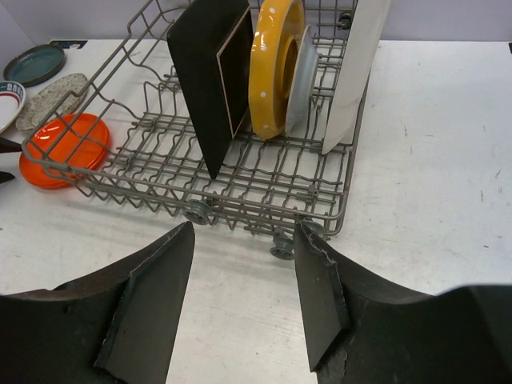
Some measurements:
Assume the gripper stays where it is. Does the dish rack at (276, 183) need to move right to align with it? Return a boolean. false
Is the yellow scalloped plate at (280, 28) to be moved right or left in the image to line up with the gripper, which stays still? left
